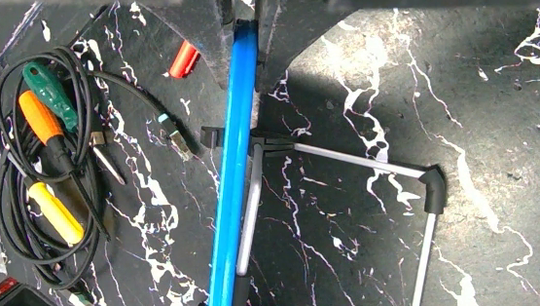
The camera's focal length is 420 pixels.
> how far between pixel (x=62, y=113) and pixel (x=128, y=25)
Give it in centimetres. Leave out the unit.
10.8
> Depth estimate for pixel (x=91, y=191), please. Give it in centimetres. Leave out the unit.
39.7
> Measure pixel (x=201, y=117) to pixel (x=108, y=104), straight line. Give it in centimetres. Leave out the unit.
11.3
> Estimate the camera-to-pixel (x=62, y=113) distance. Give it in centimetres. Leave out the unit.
39.5
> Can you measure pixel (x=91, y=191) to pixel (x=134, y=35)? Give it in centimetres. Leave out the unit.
15.5
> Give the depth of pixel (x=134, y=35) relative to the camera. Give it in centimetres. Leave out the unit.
37.2
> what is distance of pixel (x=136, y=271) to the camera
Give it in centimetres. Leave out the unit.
39.0
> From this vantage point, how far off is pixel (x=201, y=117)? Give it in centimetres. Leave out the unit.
34.3
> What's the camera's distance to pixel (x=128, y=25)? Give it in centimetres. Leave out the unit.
37.6
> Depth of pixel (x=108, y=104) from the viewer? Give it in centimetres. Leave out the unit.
39.3
